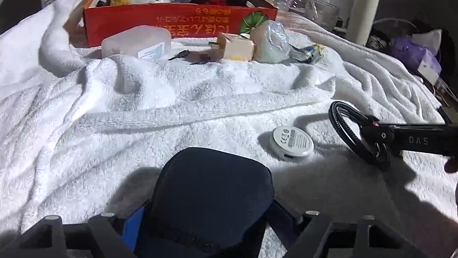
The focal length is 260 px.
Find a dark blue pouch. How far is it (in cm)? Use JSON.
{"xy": [210, 201], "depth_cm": 12.7}
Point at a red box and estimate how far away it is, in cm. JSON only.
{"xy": [179, 15], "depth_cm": 36.3}
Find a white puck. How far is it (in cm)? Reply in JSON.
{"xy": [292, 140], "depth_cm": 21.3}
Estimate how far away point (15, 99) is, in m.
0.222
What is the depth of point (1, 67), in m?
0.267
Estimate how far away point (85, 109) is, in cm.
22.5
